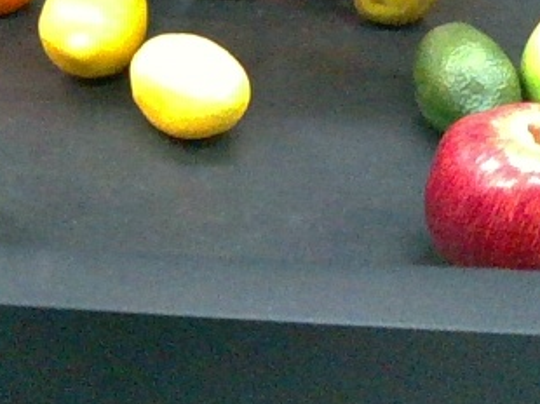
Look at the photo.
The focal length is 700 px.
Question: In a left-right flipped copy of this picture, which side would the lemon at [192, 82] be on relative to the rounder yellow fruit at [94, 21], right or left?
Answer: Left.

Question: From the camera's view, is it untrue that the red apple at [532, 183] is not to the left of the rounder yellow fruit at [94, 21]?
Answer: No.

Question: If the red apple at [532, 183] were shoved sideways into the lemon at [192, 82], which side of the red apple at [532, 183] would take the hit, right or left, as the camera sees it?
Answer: Left.

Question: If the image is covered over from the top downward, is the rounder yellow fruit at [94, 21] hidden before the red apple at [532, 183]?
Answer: Yes.

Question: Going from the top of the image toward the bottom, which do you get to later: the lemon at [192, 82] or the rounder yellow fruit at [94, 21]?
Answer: The lemon.

